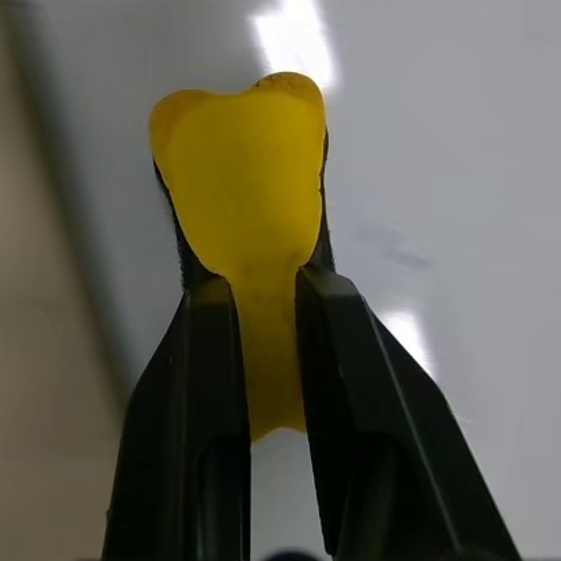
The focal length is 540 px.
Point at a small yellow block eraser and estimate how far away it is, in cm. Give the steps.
Position in the image: (245, 208)
Edge pixels: (231, 94), (293, 428)
Span in pixels = √((293 − 231)² + (428 − 94)²) = 340 px
Physical span ≈ 6.2 cm
Depth = focal length × physical span / span in pixels = 540 × 6.2 / 340 = 9.8 cm
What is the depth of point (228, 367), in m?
0.069
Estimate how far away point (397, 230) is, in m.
0.143
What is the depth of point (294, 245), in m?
0.096
